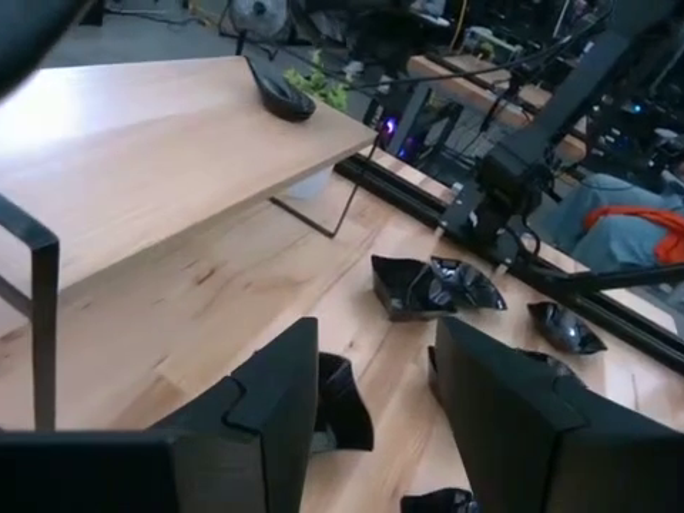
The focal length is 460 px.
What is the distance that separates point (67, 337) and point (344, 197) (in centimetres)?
44.0

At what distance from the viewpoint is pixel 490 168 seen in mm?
642

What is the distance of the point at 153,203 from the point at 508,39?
2909 mm

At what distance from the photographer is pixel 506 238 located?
705 mm

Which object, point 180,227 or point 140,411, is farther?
point 140,411

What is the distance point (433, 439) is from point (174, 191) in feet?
0.978

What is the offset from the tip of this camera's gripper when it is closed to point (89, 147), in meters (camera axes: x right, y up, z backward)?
(-0.171, 0.090, -0.184)

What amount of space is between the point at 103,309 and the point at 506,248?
0.549 metres

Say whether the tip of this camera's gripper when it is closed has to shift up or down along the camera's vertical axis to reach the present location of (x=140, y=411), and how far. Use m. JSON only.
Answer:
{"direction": "down", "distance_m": 0.091}

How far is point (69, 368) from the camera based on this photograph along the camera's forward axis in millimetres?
334

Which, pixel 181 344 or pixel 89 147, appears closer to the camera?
pixel 89 147

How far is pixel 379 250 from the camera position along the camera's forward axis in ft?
2.053

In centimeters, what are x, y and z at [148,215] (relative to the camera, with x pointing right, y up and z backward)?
(-11.0, 2.3, -26.2)

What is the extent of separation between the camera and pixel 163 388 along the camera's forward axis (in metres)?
0.349

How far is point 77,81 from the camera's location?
1.162 feet

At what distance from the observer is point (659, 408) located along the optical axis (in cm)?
57.0

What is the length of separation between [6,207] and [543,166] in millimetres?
613

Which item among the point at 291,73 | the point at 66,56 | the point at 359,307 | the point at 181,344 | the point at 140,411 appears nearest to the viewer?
the point at 140,411

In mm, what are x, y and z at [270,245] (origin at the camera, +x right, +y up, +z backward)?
(-85, 12, -543)

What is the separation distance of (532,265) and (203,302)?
1.639 feet

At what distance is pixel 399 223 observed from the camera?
28.08 inches

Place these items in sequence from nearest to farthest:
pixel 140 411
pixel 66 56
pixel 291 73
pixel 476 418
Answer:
pixel 476 418, pixel 140 411, pixel 291 73, pixel 66 56

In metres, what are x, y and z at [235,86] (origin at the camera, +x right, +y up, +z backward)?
(-0.108, 0.172, -0.468)

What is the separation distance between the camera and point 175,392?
35.0cm

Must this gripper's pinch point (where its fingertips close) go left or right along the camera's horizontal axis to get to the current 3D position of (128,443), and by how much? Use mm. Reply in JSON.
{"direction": "left", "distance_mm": 25}

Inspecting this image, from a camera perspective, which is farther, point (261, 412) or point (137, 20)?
point (137, 20)

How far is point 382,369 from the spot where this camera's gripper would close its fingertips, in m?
0.353
